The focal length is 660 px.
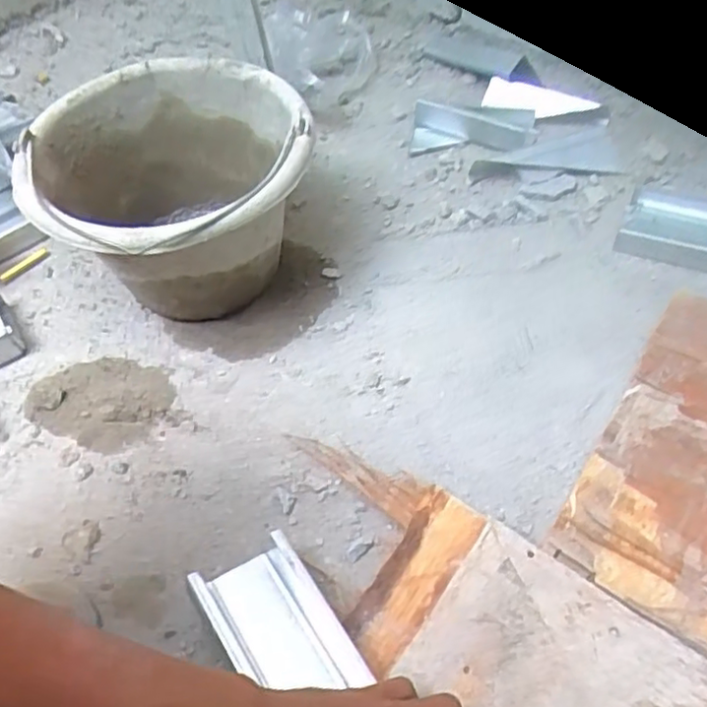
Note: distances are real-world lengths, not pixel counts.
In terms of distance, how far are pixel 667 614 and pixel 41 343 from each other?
2.006ft

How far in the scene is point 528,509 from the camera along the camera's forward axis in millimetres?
540

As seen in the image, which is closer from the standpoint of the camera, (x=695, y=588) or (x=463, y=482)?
(x=695, y=588)

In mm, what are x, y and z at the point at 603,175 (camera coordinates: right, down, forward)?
(285, -203, 758)

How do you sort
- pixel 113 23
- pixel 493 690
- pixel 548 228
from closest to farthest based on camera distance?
pixel 493 690 < pixel 548 228 < pixel 113 23

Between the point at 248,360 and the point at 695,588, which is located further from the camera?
the point at 248,360

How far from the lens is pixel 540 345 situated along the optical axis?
639 millimetres

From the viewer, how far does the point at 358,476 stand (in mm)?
562

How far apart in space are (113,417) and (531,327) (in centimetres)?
40.8

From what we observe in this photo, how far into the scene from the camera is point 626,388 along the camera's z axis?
583 mm

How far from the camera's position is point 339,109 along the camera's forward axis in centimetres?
89.2

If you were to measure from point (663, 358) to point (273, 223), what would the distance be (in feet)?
1.19

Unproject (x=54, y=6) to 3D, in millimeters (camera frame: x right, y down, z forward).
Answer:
(-457, -530, 1014)

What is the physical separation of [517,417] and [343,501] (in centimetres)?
17.3

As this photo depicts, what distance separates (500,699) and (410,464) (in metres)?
0.19

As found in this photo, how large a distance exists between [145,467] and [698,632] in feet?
1.48

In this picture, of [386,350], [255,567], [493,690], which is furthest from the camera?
[386,350]

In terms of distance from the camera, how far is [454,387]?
61.4cm

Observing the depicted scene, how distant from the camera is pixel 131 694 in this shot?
0.29 meters

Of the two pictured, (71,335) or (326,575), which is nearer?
(326,575)

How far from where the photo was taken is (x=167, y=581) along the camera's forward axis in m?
0.53

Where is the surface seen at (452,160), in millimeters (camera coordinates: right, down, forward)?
(118, -230, 790)

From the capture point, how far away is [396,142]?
831mm
